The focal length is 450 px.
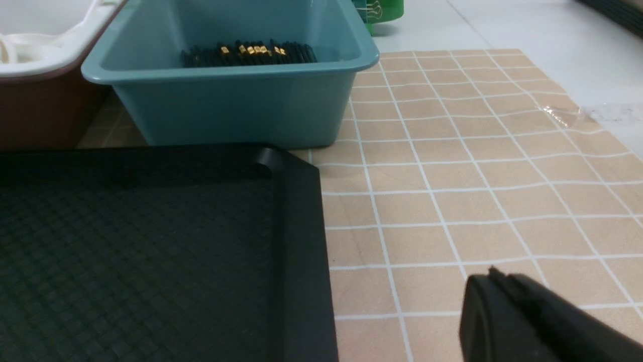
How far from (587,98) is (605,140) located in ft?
0.292

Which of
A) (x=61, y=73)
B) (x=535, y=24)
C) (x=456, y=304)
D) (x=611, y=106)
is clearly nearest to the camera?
(x=456, y=304)

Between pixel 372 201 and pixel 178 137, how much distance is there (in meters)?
0.173

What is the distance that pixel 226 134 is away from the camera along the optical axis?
38.9 cm

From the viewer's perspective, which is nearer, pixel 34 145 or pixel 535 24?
pixel 34 145

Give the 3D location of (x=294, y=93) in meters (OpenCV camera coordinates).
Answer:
(-0.028, -0.075, 0.359)

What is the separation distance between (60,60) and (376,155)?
263 mm

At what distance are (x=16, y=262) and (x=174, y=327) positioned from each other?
12.6 cm

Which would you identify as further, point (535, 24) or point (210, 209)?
point (535, 24)

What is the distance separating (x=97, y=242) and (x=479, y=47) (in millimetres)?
530

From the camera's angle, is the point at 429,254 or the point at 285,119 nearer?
the point at 429,254

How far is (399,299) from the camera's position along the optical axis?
11.22 inches

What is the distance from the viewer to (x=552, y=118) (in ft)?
1.537

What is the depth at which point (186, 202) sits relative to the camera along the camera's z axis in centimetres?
35.2

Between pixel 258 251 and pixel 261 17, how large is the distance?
1.228 ft

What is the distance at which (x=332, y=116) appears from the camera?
1.277 ft

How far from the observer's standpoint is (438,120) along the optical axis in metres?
0.461

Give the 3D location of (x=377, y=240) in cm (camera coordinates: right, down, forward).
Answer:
(3.4, 3.6, 32.6)

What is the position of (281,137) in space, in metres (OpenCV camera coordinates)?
(-0.044, -0.046, 0.400)

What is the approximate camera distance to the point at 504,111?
18.85 inches

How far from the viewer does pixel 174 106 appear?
357 mm

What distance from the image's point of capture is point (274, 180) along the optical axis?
1.220 ft

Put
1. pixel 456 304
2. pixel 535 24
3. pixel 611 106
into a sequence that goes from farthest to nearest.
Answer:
pixel 535 24 > pixel 611 106 > pixel 456 304
